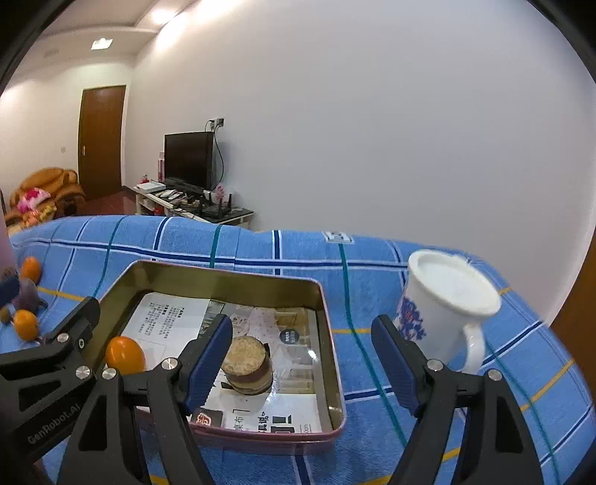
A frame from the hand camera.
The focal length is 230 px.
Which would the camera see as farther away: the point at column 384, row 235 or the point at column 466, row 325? The point at column 384, row 235.
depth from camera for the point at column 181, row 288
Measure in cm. Approximately 22.3 cm.
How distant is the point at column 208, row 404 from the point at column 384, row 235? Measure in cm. Approximately 112.9 cm.
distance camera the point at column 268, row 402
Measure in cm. Approximately 14.8 cm.
